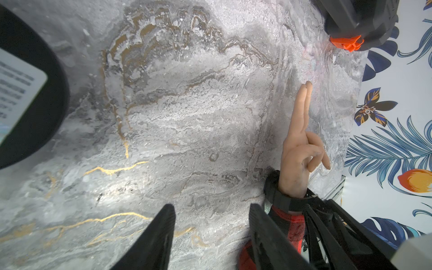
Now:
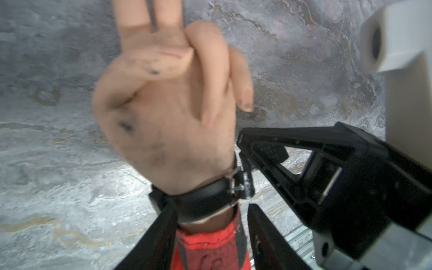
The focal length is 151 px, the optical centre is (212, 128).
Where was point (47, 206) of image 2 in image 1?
[194, 219]
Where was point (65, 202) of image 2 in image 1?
[201, 217]
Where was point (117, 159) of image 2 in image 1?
[227, 190]
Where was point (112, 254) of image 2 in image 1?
[208, 252]
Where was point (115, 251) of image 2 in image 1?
[210, 250]
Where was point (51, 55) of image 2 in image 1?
[221, 137]
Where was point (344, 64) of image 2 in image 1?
hidden
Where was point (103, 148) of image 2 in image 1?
[224, 184]
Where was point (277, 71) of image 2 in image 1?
hidden
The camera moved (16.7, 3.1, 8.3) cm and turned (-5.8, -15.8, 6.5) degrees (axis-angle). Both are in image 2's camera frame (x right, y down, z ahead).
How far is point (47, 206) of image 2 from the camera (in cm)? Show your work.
In image 1: (194, 219)
Lens distortion: small, but non-square pixels can throw off triangulation
Estimated depth: about 11.4 cm
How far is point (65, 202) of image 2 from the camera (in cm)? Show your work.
In image 1: (201, 217)
Lens distortion: small, but non-square pixels can throw off triangulation
Estimated depth: about 11.8 cm
